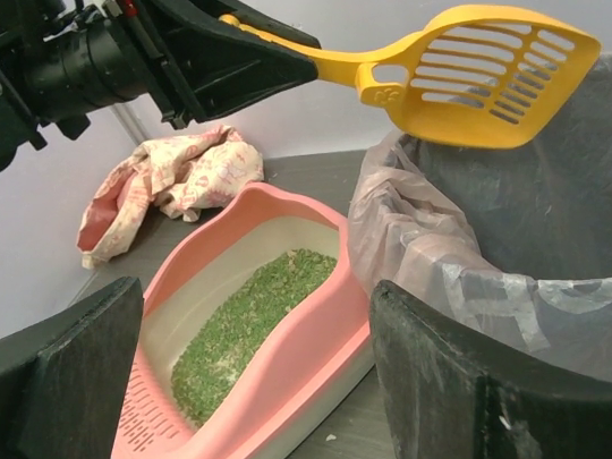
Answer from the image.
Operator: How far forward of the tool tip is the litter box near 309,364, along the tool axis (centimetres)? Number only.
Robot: 11.6
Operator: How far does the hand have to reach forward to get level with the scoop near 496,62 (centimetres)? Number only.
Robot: 19.7
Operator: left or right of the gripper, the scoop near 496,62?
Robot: right
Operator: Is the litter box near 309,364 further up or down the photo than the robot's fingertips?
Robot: down
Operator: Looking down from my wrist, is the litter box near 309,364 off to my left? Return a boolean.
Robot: false
